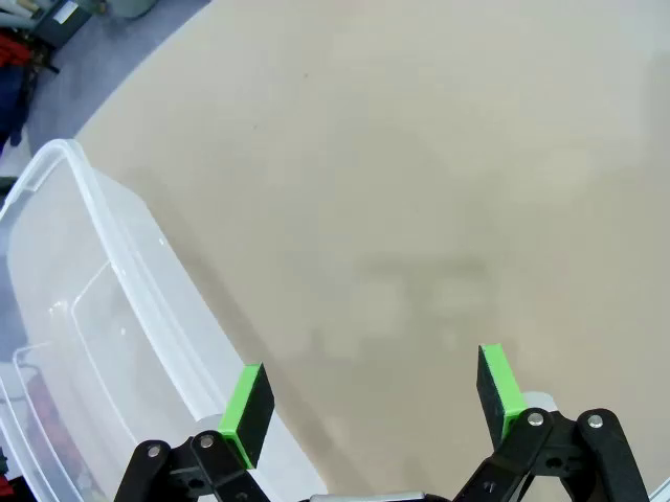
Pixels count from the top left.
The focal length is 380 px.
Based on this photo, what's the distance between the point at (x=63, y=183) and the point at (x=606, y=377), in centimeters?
around 53.0 cm
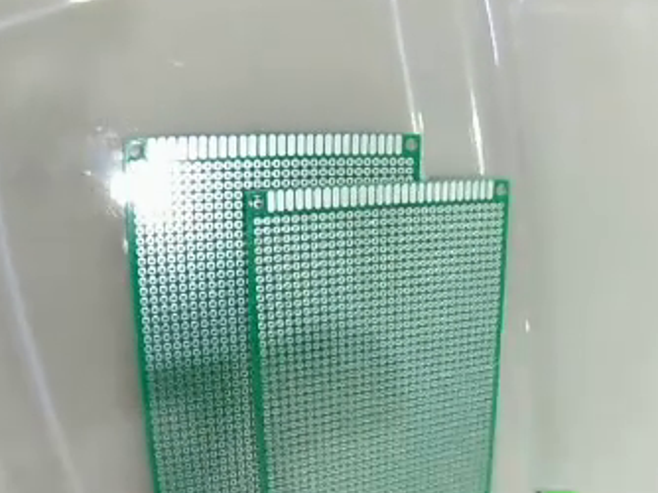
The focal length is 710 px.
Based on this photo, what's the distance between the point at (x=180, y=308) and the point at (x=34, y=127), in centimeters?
around 6.1 cm
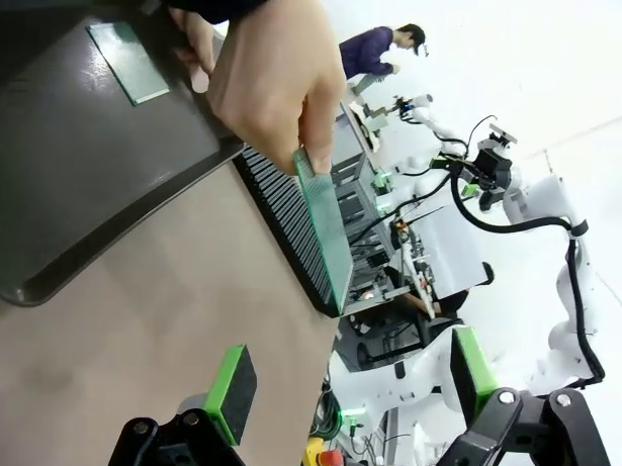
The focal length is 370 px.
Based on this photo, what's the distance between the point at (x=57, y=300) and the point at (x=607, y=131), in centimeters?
around 496.2 cm
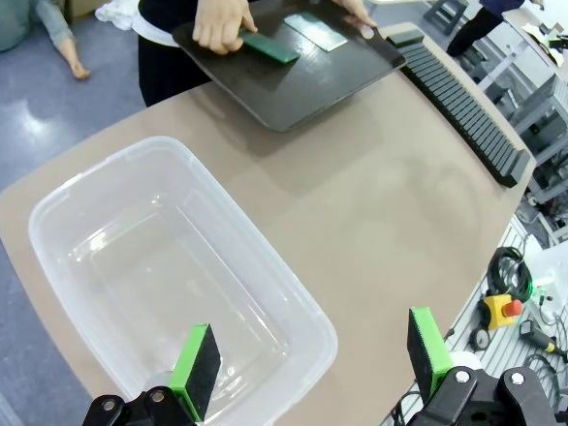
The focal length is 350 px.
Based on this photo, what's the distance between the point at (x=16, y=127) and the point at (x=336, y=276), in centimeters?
around 165.4 cm
